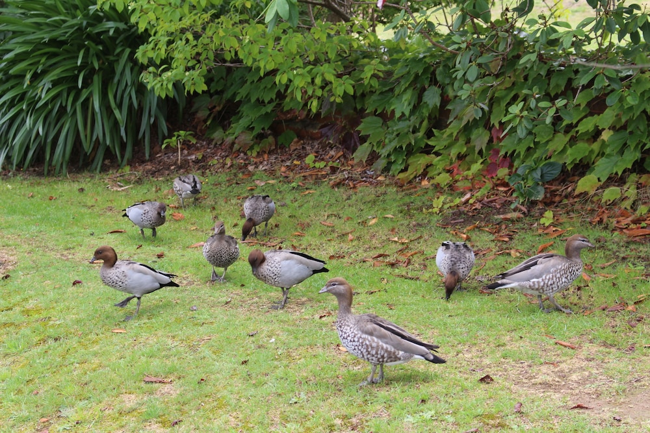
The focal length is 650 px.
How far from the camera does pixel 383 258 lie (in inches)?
330

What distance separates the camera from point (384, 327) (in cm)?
503

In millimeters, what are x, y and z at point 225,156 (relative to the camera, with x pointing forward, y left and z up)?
(12766, 1947, 1175)

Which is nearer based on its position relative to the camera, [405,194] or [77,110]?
[405,194]

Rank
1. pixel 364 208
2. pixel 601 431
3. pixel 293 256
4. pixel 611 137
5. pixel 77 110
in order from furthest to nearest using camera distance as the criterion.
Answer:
pixel 77 110 → pixel 364 208 → pixel 611 137 → pixel 293 256 → pixel 601 431

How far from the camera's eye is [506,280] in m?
6.41

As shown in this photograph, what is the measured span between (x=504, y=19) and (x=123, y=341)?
21.6 feet

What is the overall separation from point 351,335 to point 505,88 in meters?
5.66

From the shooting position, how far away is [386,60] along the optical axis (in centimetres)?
1128

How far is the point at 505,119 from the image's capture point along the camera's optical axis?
739cm

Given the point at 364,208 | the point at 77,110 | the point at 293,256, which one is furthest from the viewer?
the point at 77,110

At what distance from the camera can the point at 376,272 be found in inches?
313

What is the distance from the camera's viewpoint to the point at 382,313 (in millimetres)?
6633

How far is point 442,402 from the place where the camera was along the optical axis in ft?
15.5

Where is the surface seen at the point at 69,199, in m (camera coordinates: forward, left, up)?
(11.49, 4.51, 0.30)

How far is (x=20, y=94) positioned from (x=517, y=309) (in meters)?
11.1

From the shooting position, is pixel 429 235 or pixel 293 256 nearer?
pixel 293 256

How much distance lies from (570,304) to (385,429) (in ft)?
10.2

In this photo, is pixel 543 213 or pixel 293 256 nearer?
pixel 293 256

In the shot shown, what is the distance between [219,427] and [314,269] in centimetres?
262

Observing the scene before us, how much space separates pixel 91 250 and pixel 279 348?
13.7 feet

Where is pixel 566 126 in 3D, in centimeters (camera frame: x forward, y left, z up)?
(911, -338, 126)

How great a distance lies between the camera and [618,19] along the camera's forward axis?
6500 mm
